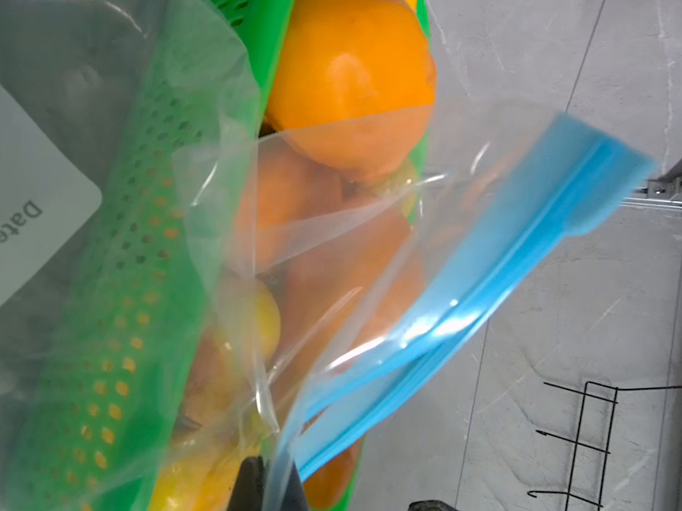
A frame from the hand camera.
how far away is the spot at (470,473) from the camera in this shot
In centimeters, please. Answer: Around 77.2 cm.
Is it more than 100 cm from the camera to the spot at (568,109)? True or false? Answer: false
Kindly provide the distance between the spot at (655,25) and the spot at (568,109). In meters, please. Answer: My estimate is 0.158 m.
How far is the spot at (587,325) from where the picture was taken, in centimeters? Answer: The depth is 78.0 cm.
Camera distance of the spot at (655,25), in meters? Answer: Somewhere near 0.470 m.
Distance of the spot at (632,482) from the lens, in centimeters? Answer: Approximately 71.3 cm.
